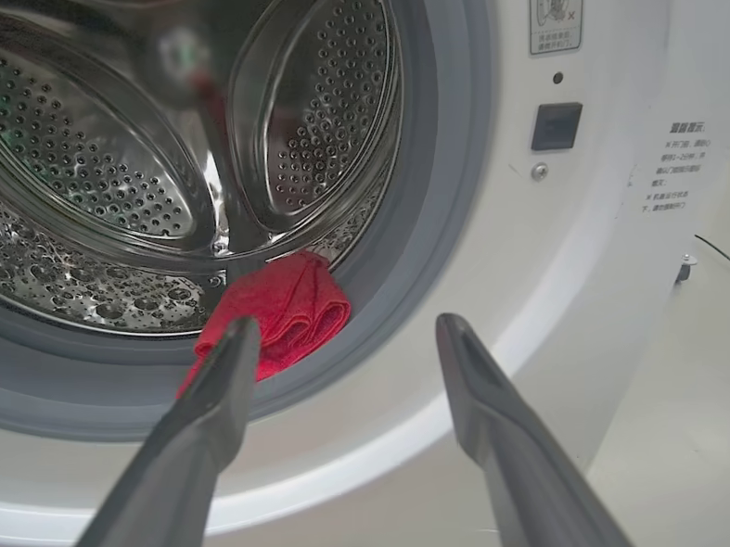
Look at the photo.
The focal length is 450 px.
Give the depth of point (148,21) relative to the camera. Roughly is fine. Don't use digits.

Sixteen inches

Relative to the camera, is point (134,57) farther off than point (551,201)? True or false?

True

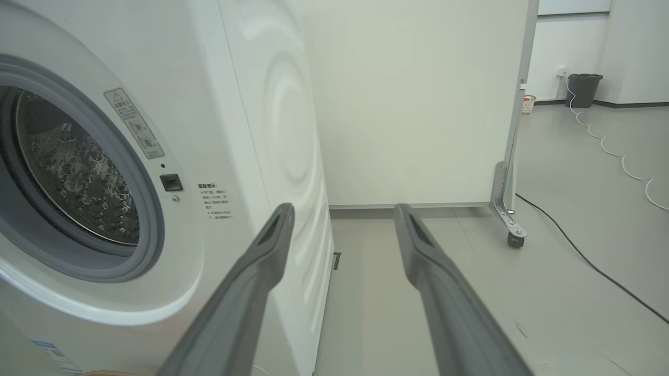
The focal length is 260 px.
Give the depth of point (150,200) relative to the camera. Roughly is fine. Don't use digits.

Twelve inches

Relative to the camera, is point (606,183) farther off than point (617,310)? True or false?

True

